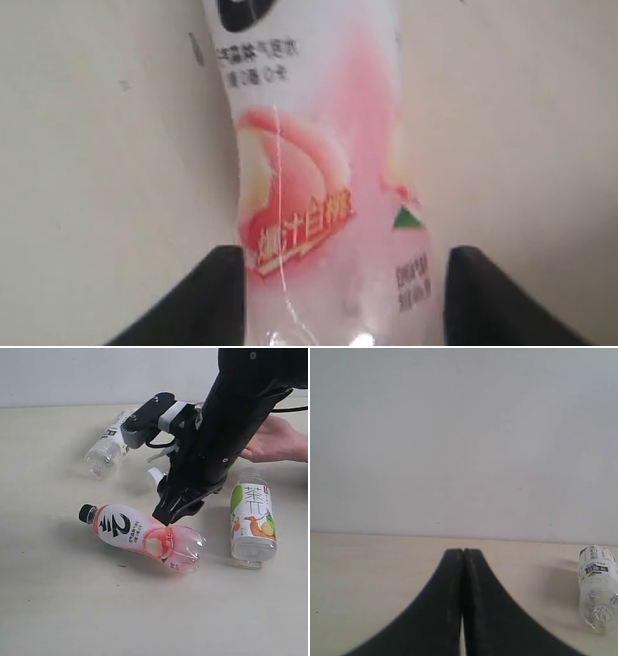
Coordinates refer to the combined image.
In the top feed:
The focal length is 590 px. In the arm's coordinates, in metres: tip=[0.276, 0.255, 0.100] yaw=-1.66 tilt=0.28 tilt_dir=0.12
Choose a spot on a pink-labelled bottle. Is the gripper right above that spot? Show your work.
Pink-labelled bottle: pixel (309, 162)
Where the gripper would land: (349, 216)
Offset right in the image: about -0.012 m
Offset up in the image: about 0.016 m
Image right, in the arm's axes = (cos(yaw), sin(yaw)) = (cos(-1.66), sin(-1.66)) = (-0.089, -0.996)
Image up, in the arm's axes = (-sin(yaw), cos(yaw)) = (0.996, -0.089)
Move = offset right * image right + offset up * image up = -0.012 * (-0.089, -0.996) + 0.016 * (0.996, -0.089) = (0.017, 0.011) m
Target = tip + move = (0.276, 0.255) + (0.017, 0.011) = (0.293, 0.266) m
Length of the move = sqrt(0.017^2 + 0.011^2) = 0.02025 m
Lined up (within 0.02 m)? 0.02025 >= 0.02, so no
